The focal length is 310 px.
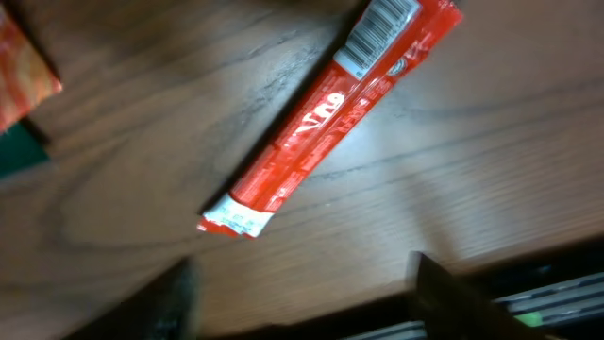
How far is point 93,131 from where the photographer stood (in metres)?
0.14

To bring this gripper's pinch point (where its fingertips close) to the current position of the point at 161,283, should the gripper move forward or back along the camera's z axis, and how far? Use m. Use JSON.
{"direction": "back", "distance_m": 0.022}

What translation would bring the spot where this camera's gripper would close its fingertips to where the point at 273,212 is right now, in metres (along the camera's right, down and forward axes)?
(-0.014, -0.011, 0.073)

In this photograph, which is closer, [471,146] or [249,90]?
[249,90]

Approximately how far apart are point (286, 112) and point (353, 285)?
0.15 meters

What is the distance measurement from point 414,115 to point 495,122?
4.0cm

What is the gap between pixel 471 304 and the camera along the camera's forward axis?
6.3 centimetres

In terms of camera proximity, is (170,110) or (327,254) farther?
(327,254)

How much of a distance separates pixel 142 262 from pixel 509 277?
9.94 inches

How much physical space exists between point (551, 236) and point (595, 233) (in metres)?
0.03

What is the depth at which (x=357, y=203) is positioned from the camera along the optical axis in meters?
0.17

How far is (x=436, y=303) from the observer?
0.08m

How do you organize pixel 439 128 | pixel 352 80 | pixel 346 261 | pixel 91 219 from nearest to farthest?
pixel 352 80 → pixel 439 128 → pixel 91 219 → pixel 346 261

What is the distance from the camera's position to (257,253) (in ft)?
0.65

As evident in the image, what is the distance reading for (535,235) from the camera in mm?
195

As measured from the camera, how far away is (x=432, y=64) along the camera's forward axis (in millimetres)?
128

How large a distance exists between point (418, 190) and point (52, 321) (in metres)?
0.29

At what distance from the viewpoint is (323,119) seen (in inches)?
5.13

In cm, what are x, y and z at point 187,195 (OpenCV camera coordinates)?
(-6.1, 1.4, 16.7)

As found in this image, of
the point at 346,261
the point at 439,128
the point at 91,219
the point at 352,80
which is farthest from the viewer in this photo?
the point at 346,261

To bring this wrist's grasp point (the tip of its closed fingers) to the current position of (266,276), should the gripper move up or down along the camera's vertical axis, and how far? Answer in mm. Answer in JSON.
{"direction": "down", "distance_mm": 40}

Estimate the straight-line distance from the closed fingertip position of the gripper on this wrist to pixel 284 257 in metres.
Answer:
0.11

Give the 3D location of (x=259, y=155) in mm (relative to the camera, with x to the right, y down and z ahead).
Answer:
(-19, -6, 144)

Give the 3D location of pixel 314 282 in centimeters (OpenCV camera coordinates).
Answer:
(1.1, 8.2, 22.0)

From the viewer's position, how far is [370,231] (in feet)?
0.62

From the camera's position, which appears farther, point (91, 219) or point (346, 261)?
point (346, 261)
